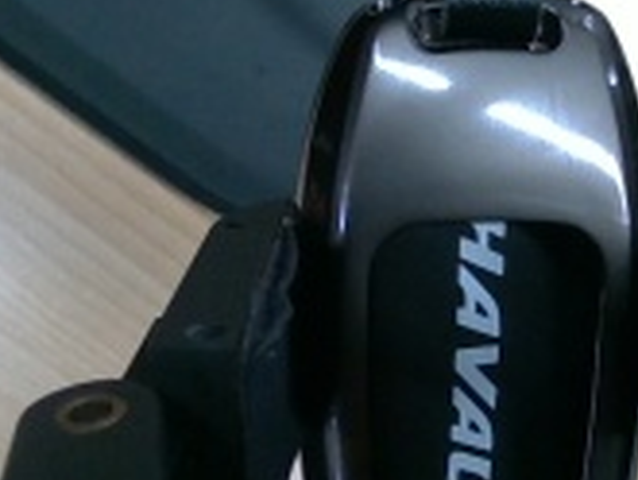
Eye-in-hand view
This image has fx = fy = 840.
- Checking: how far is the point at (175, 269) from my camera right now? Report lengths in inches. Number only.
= 13.5
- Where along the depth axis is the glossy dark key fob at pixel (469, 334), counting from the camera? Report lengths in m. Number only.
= 0.088
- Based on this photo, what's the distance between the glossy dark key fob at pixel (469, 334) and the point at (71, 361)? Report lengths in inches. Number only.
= 11.4
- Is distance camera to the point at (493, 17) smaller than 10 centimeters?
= Yes
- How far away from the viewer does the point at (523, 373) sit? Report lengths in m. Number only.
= 0.089
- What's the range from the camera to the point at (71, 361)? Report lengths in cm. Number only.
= 35.2
